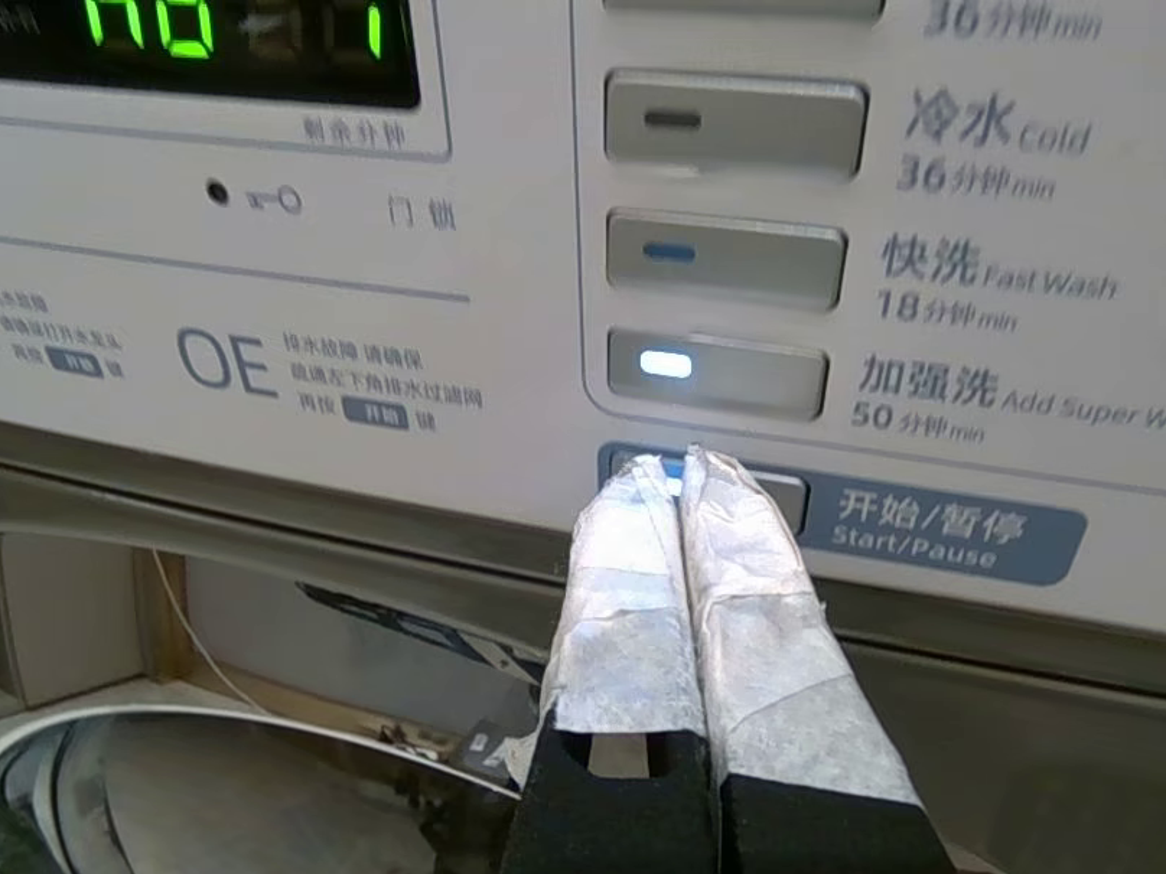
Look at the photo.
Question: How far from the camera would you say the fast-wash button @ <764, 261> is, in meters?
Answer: approx. 0.131 meters

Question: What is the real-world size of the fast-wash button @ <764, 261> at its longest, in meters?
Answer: approx. 0.034 meters

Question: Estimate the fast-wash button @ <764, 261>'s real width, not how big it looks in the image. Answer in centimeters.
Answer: approx. 1.0 centimeters

